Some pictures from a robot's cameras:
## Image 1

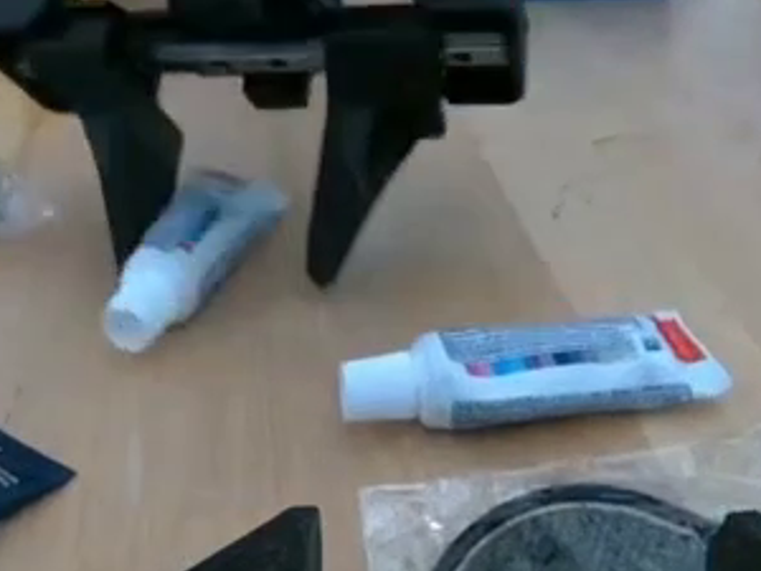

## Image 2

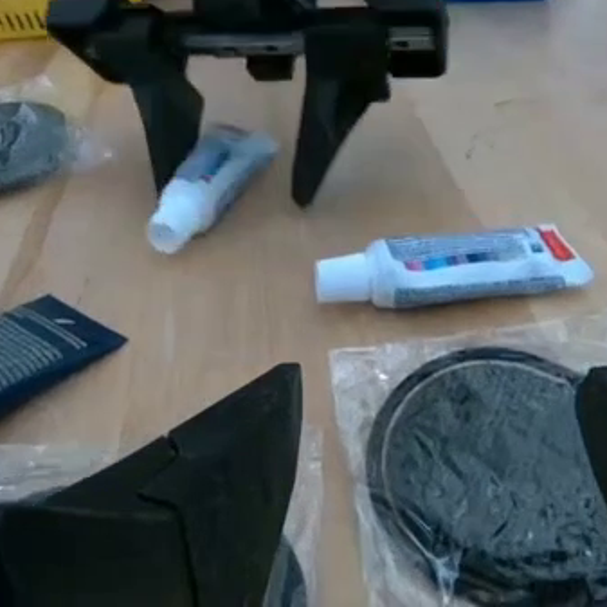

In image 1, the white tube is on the left.
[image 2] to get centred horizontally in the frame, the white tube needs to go right.
